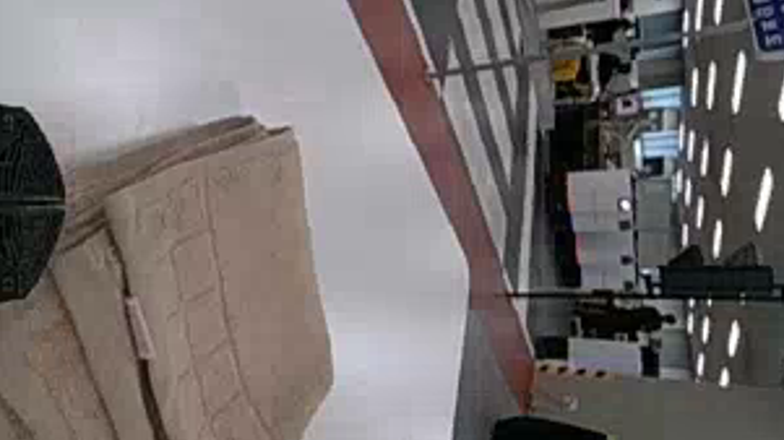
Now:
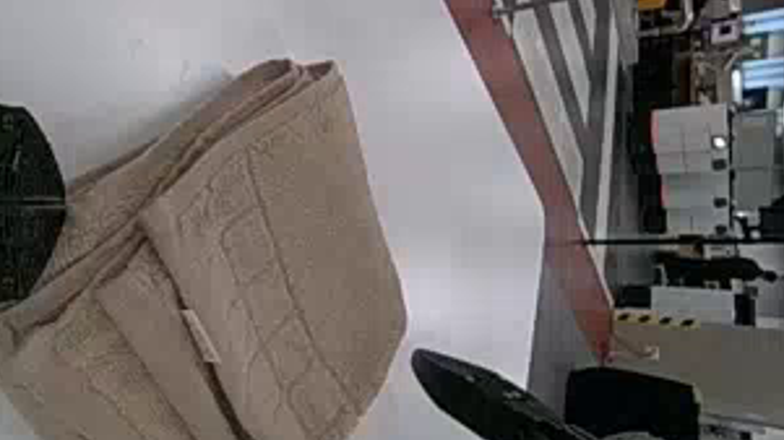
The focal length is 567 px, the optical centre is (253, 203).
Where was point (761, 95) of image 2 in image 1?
[658, 163]
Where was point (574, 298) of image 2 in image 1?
[498, 348]
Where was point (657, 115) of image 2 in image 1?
[571, 177]
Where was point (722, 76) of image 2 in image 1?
[626, 145]
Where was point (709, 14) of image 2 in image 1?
[613, 88]
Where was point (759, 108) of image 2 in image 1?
[656, 175]
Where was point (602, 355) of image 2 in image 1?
[526, 404]
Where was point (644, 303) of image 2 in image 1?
[562, 354]
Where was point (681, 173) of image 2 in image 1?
[592, 231]
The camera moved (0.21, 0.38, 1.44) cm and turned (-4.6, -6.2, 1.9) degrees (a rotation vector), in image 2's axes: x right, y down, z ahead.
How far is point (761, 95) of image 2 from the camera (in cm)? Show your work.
In image 1: (658, 163)
Lens distortion: too large to triangulate
Depth ≈ 613.4 cm
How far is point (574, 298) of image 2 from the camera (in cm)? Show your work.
In image 1: (498, 348)
Lens distortion: small
Without the rotation = (498, 348) rotated by (4.6, 6.2, -1.9) degrees = (574, 297)
Disparity in y = 297 - 298 = -1 px, too small to triangulate
Depth ≈ 440.9 cm
